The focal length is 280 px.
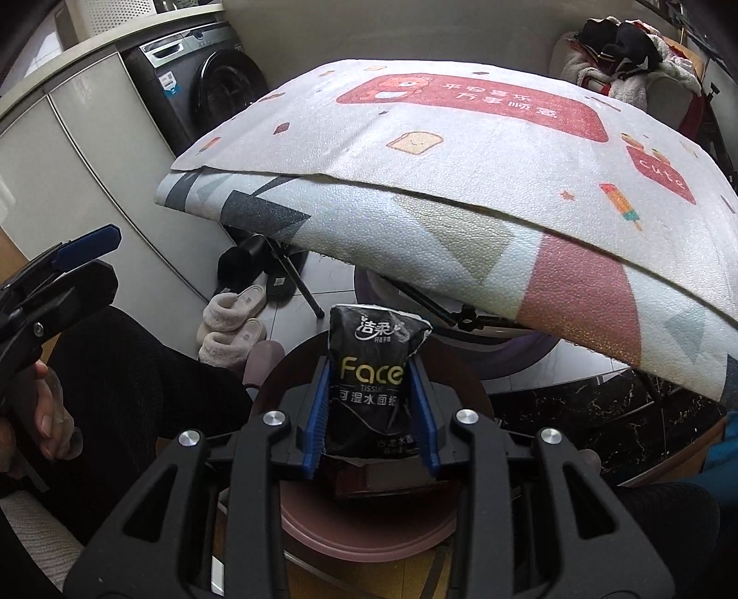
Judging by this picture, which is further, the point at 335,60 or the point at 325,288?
the point at 335,60

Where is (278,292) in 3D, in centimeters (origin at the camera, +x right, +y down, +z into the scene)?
(-26.1, -0.8, 79.2)

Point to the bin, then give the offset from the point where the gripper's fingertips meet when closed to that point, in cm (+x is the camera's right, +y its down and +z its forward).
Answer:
(364, 531), offset (-0.7, 21.6, 9.6)

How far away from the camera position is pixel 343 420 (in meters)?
0.104

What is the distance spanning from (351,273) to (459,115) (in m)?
0.587

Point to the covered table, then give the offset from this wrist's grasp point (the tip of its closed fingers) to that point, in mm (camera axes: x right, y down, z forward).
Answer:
(461,153), offset (75, -153, 75)

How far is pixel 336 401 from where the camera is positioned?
0.351ft

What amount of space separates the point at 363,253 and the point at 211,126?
870mm

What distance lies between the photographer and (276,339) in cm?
72.8

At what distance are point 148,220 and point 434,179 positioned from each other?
2.431 ft

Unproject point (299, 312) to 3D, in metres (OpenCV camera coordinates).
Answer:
(-0.192, 0.048, 0.762)

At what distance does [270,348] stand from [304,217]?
20.98 inches

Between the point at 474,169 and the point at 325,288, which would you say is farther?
the point at 325,288

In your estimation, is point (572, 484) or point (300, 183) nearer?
point (572, 484)

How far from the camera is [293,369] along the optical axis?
312 mm

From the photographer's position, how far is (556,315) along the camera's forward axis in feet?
0.415

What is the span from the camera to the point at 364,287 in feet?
1.796

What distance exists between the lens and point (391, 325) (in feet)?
0.374

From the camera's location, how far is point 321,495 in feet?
0.950
